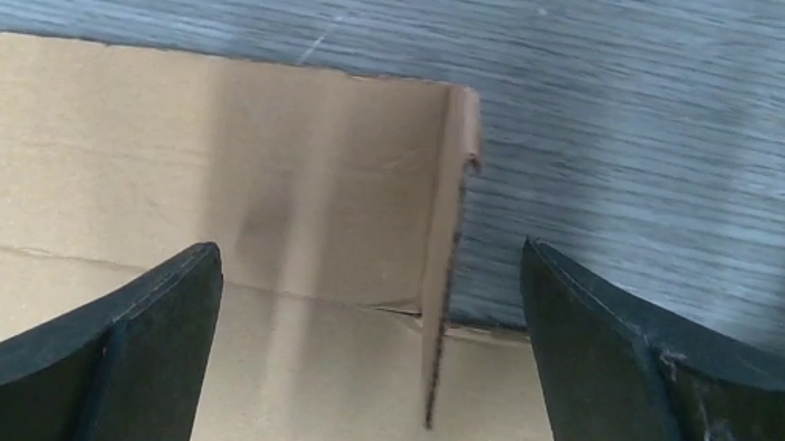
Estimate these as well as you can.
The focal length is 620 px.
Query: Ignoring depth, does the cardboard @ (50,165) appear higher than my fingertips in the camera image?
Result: Yes
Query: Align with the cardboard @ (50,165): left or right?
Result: Left
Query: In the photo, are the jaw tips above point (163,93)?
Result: No
